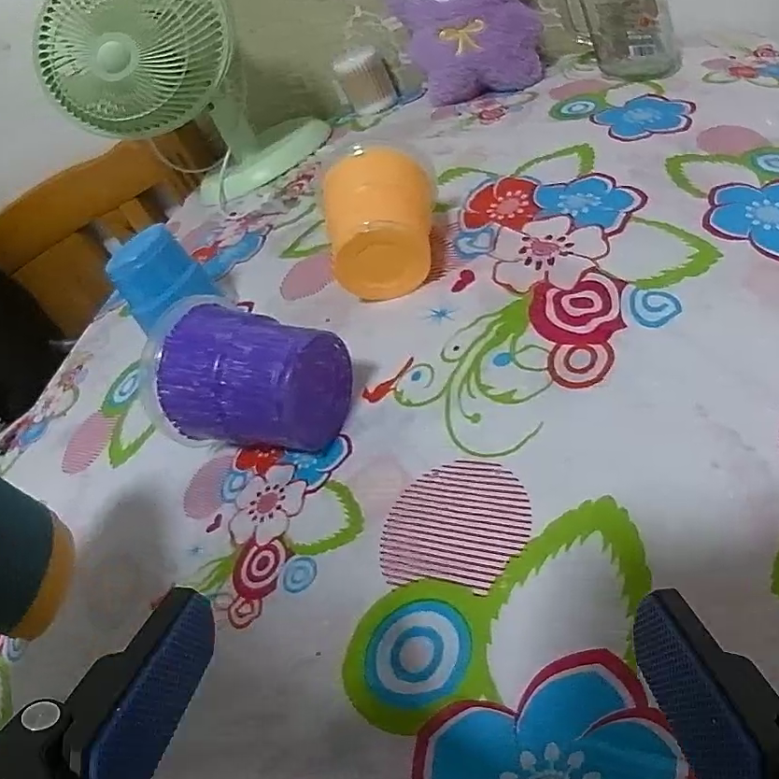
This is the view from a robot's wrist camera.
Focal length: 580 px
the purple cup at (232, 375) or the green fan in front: The purple cup.
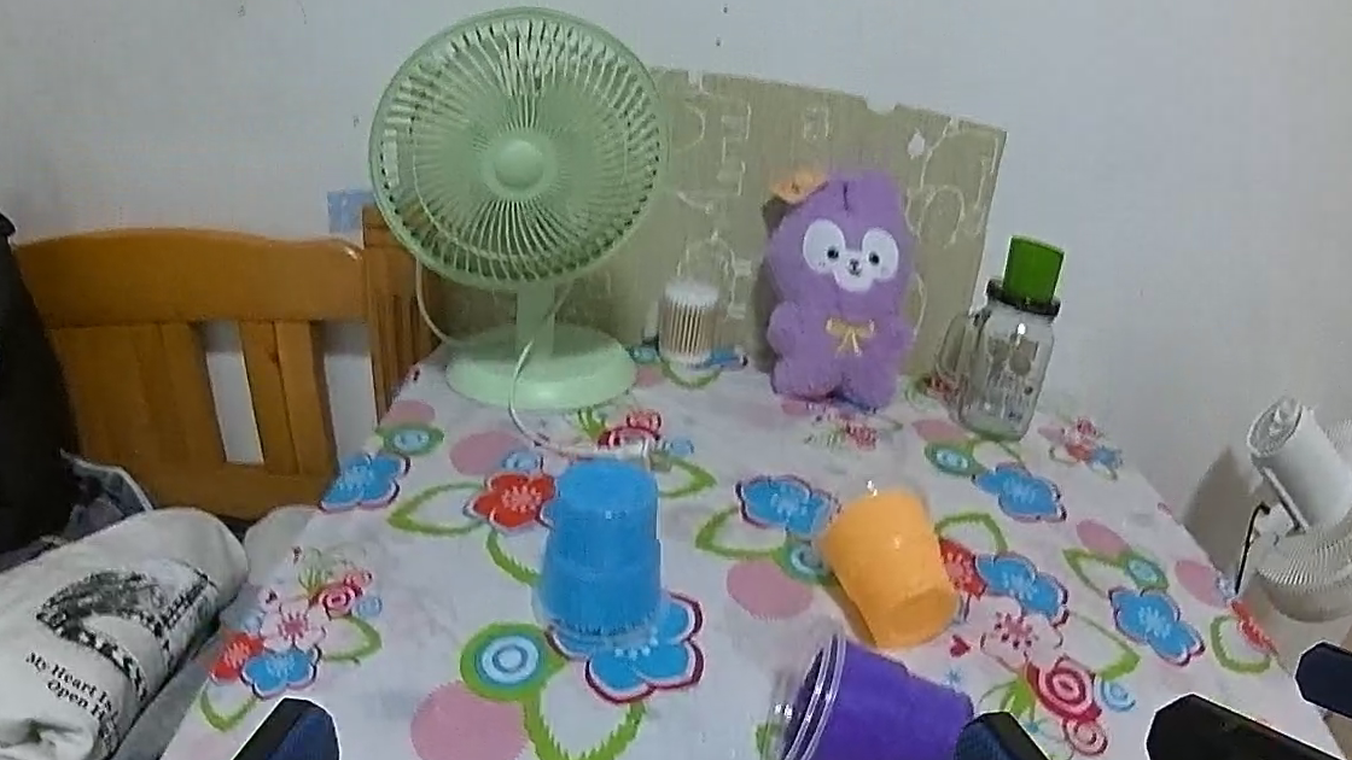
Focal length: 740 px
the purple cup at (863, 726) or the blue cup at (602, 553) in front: The purple cup.
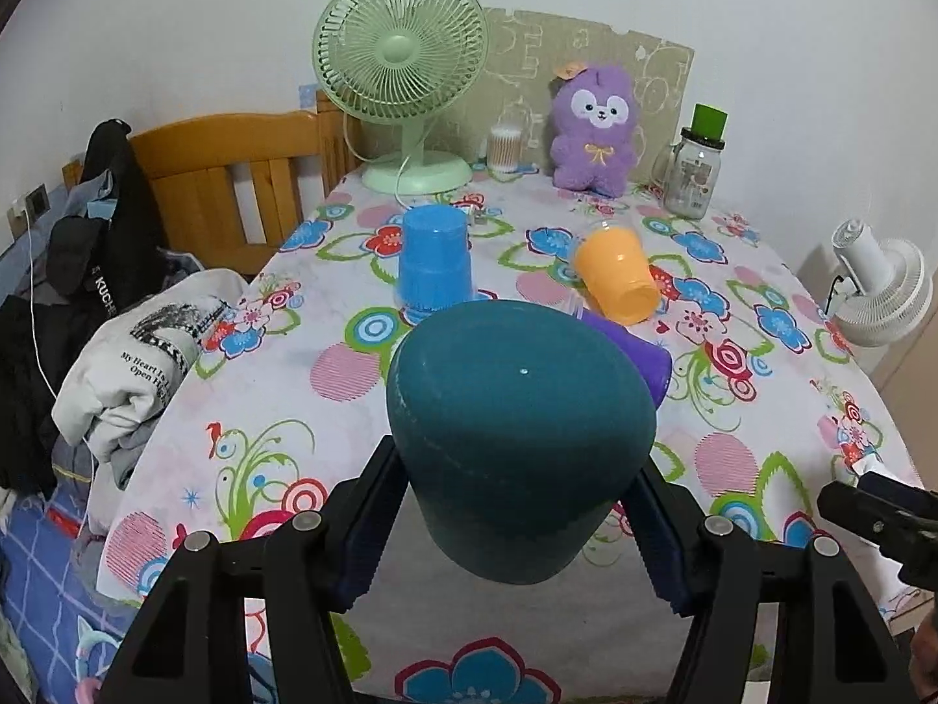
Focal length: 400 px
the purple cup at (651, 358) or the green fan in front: The purple cup.
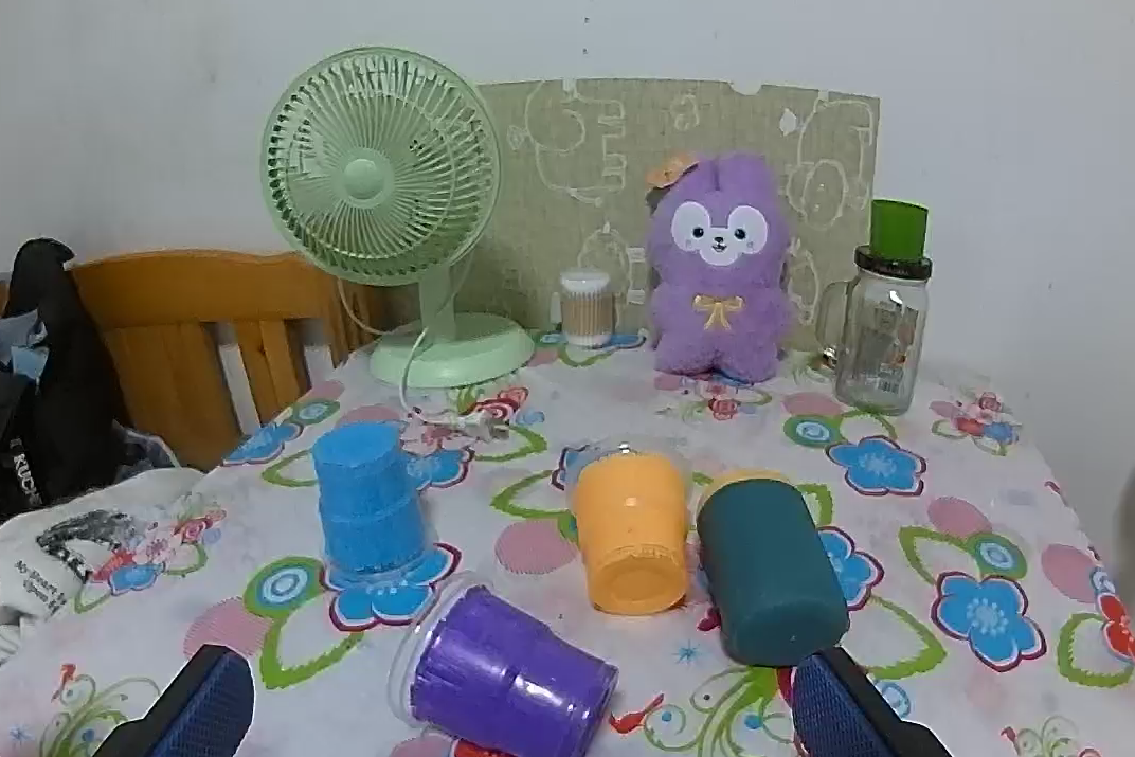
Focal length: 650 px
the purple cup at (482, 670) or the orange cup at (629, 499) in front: The purple cup.
